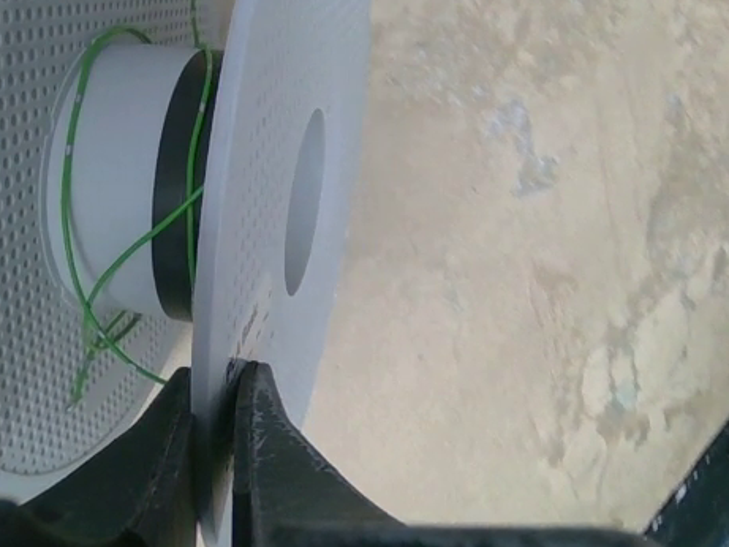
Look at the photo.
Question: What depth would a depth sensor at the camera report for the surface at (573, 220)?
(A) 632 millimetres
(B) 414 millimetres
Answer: B

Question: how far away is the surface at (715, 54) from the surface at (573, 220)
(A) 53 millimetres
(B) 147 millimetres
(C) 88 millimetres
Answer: B

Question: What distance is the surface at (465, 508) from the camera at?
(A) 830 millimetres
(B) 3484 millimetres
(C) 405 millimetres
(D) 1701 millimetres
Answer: C

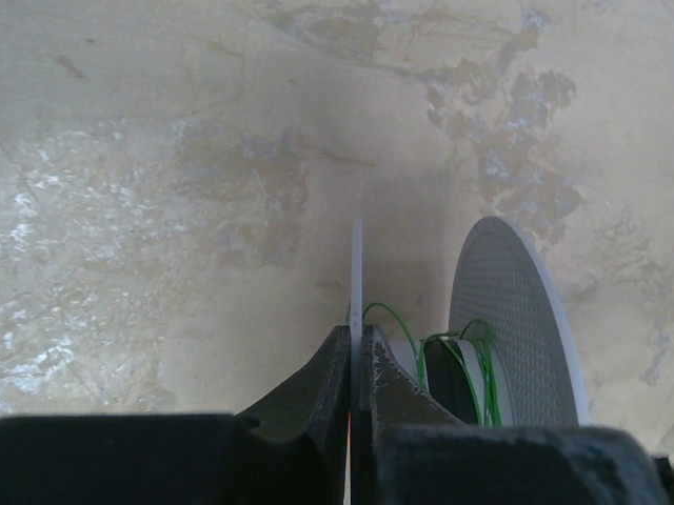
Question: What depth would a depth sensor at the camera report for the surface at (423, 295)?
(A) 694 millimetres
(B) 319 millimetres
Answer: B

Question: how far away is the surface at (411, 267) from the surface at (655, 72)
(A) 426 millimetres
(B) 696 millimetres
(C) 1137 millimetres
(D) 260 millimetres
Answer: D

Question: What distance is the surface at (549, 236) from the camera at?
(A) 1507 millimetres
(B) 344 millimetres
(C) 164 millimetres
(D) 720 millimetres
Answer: B

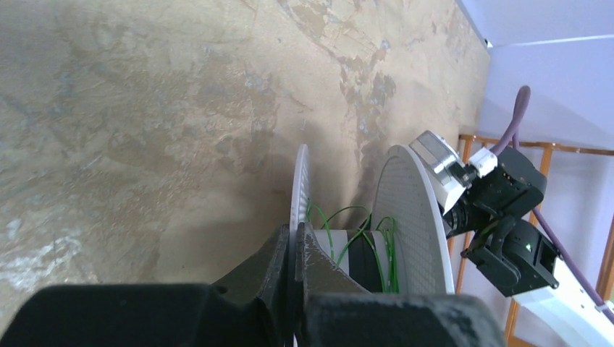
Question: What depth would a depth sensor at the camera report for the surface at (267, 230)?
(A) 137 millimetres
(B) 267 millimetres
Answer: B

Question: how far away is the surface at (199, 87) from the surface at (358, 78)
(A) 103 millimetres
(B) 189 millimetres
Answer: B

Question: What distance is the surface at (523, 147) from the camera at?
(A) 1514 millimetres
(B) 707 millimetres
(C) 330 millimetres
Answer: B

